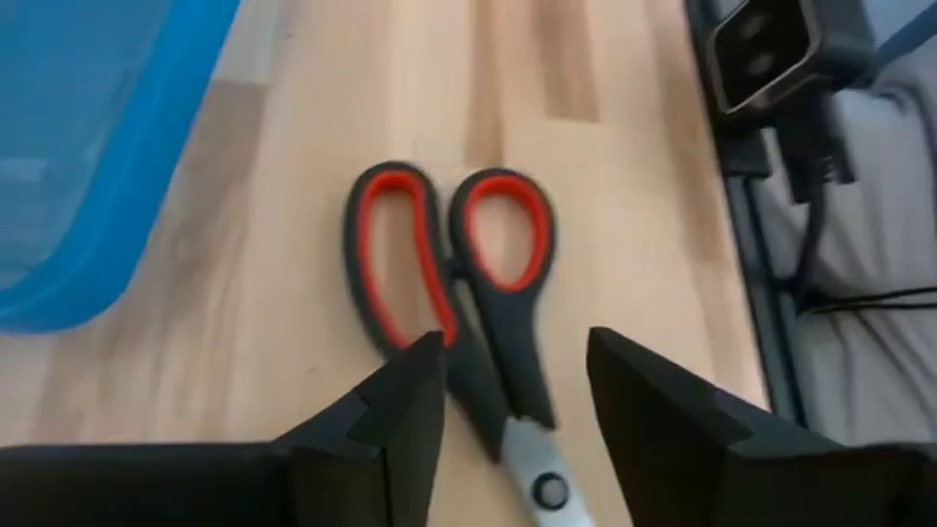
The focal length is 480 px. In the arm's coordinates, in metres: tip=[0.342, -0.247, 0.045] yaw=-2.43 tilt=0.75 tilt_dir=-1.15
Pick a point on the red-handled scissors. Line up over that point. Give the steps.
Red-handled scissors: at (499, 393)
Going straight down, the gripper lands at: (469, 377)
Offset right in the picture ~ 0.011 m
Offset up in the picture ~ -0.004 m
Picture right, in the arm's axes = (cos(yaw), sin(yaw)) = (cos(-2.43), sin(-2.43)) = (-0.757, -0.653)
Picture up, in the arm's axes = (-sin(yaw), cos(yaw)) = (0.653, -0.757)
Move = offset right * picture right + offset up * picture up = 0.011 * (-0.757, -0.653) + (-0.004) * (0.653, -0.757) = (-0.011, -0.004) m
Target = tip + move = (0.342, -0.247) + (-0.011, -0.004) = (0.331, -0.251) m
Length of the move = sqrt((-0.011)**2 + (-0.004)**2) = 0.012 m
Lined up to begin with (within 0.02 m)? 0.012 < 0.02, so yes
